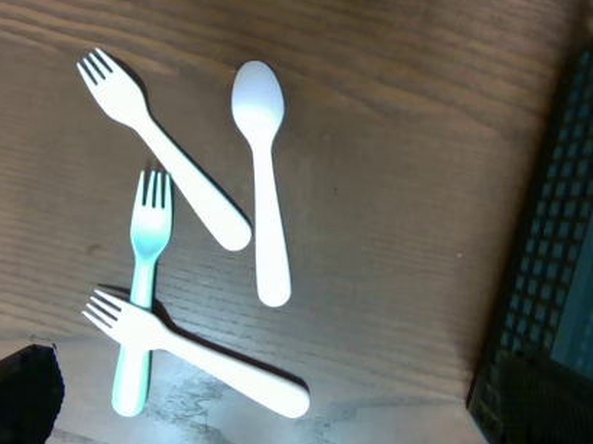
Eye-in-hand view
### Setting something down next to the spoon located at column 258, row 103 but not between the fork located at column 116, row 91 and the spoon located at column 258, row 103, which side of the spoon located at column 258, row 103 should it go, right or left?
right

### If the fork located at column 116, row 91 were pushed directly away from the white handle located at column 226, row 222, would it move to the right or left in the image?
left

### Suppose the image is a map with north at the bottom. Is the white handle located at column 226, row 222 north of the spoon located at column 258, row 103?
yes

